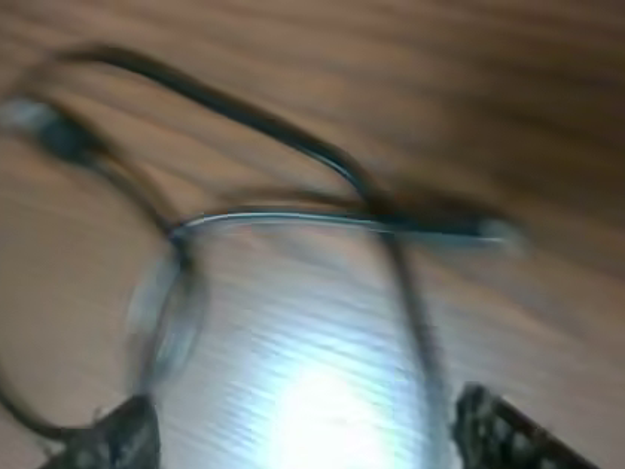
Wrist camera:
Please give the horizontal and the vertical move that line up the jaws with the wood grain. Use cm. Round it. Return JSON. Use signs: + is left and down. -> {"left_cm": -8, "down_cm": -5}
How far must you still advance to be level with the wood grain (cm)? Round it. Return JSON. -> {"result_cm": 7}
